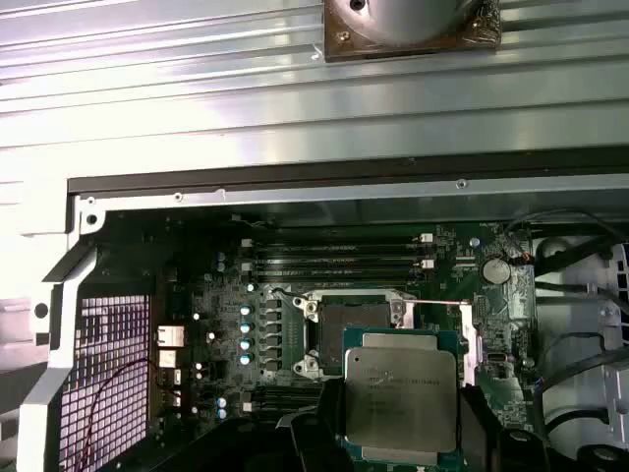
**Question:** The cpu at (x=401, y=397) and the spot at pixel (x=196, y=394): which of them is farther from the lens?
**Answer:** the spot at pixel (x=196, y=394)

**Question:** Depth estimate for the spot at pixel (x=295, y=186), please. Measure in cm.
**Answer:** ~18.9 cm

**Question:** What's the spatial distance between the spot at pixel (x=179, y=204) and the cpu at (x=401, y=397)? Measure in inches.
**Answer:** ~5.5 in

